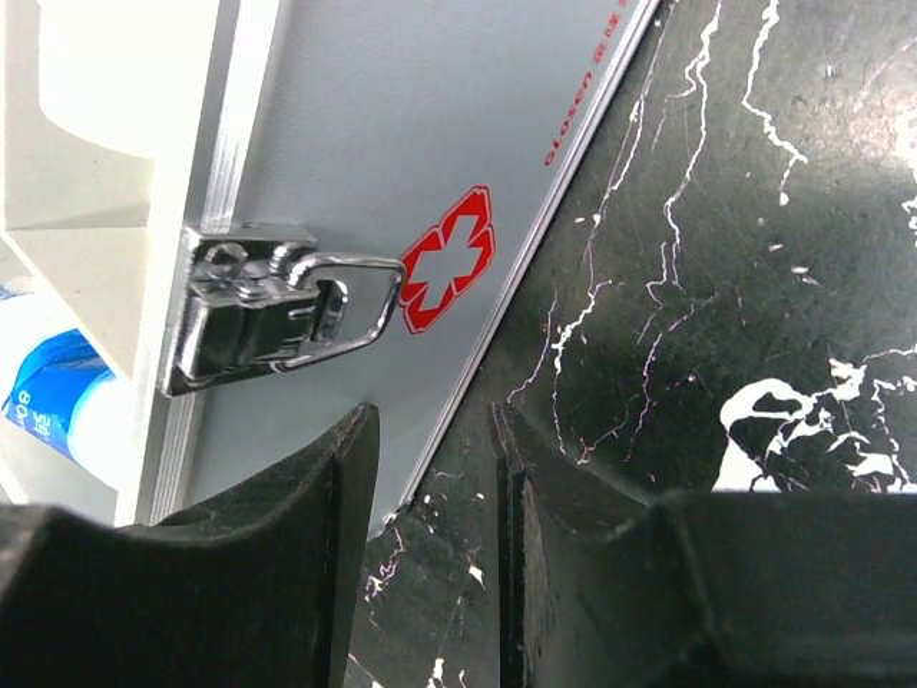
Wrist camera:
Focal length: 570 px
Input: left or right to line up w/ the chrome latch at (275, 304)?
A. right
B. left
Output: B
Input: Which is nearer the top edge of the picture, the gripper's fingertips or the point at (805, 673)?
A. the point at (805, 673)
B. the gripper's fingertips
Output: B
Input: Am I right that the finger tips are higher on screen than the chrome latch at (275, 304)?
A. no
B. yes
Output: A
